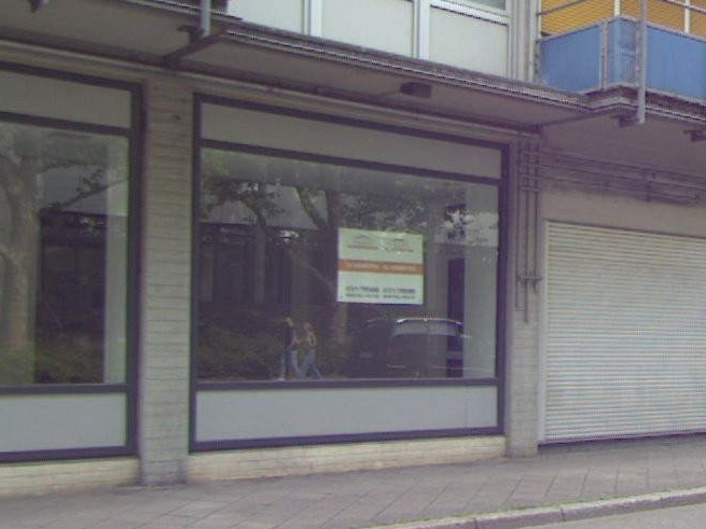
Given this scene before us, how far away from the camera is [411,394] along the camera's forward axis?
11.1m

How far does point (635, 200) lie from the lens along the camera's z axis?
12766 millimetres

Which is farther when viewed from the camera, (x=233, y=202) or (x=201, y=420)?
(x=233, y=202)

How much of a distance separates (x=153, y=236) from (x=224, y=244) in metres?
8.37

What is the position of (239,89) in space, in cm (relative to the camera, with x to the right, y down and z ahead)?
(-98, -153, 1020)

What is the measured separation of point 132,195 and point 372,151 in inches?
96.9

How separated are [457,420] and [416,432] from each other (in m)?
0.55

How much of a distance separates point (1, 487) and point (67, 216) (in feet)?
44.8

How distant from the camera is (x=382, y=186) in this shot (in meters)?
13.0

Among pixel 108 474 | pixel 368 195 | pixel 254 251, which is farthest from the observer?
pixel 254 251

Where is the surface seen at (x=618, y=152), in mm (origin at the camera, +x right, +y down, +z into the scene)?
(3197, -1310, 12562)

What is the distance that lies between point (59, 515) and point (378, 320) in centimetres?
675

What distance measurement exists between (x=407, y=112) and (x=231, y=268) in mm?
7352

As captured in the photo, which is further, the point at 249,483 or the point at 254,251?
the point at 254,251

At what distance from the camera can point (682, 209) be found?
13.2 meters

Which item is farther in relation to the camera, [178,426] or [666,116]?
[666,116]

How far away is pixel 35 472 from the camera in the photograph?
9.19 m

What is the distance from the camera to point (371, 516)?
818cm

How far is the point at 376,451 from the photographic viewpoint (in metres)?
10.9

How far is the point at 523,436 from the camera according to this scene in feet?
38.2

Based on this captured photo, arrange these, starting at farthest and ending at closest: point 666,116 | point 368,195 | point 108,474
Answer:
point 368,195, point 666,116, point 108,474

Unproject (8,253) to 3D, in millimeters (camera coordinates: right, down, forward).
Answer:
(-4186, -94, 14250)

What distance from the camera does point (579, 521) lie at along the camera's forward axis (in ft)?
27.2
